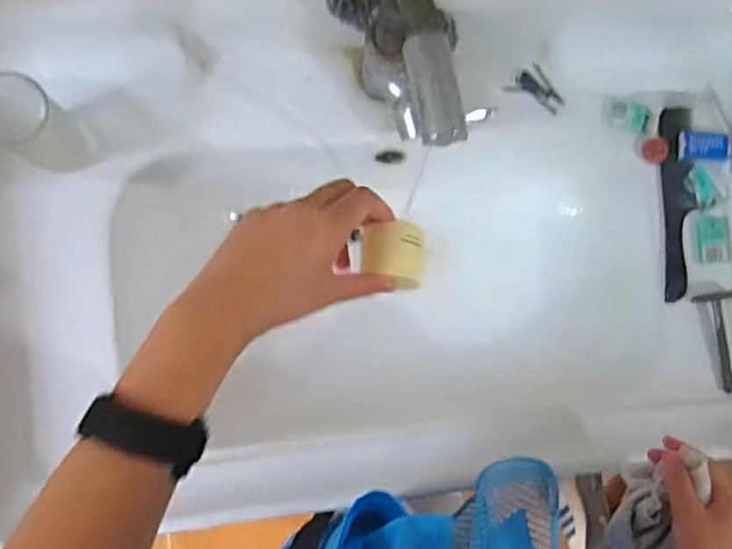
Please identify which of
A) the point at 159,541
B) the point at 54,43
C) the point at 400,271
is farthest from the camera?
the point at 159,541

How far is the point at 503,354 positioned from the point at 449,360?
61 mm

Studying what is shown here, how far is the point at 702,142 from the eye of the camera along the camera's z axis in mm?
640

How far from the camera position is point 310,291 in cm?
41.3

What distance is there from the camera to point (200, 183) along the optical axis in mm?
660

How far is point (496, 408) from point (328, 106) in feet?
1.177

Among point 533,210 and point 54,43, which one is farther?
point 533,210

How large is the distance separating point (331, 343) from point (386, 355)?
6.2cm

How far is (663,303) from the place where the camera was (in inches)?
25.09

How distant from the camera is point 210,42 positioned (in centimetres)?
63.6

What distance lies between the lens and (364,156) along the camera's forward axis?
0.685 meters

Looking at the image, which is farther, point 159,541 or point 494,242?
point 159,541

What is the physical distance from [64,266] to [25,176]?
8.3 cm

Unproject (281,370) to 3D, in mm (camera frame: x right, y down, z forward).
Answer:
(-85, 104, 700)

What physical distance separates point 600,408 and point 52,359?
52.3 cm

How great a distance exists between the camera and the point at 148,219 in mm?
648

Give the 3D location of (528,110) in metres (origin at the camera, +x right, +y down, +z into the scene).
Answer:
(0.171, -0.170, 0.666)

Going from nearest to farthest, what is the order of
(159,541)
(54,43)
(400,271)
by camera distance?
(400,271) → (54,43) → (159,541)

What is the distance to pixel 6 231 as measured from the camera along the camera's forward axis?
615mm

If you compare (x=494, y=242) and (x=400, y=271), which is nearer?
(x=400, y=271)

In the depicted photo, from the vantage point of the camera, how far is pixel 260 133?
0.665m

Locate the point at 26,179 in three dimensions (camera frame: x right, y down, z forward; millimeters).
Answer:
(-291, -80, 622)

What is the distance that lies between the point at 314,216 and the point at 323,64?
0.282 m
